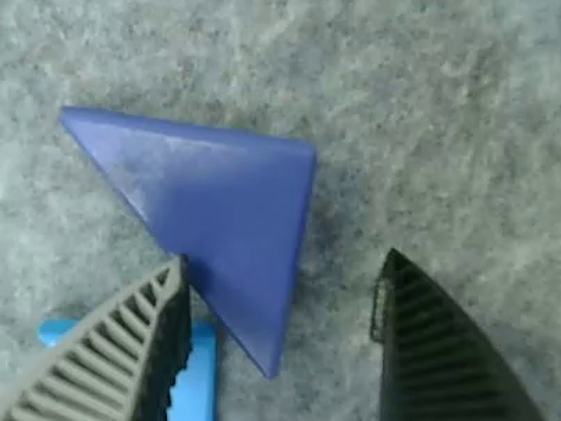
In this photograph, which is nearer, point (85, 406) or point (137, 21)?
point (85, 406)

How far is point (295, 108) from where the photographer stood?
0.112 metres

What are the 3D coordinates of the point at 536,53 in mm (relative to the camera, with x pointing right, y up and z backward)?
(45, 27, -113)

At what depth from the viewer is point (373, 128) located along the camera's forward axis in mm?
113

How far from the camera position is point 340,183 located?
0.115 meters

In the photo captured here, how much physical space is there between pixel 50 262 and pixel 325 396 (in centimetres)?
5.8

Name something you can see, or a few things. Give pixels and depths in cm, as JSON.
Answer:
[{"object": "carpet", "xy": [437, 10], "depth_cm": 11.0}, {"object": "dark blue triangle", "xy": [215, 204], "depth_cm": 10.6}]

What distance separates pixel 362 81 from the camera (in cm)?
11.1

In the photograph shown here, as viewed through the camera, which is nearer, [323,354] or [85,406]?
[85,406]

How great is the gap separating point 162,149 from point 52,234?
27 mm

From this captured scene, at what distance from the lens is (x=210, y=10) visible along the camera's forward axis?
10.7cm

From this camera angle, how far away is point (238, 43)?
10.9cm

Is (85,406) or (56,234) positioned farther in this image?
(56,234)

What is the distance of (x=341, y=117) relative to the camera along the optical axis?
11.2 cm

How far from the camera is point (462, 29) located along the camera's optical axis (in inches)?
4.37

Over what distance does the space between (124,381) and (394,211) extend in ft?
0.186

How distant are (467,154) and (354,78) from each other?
0.025m

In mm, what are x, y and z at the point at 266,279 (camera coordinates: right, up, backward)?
(-2, -12, -109)
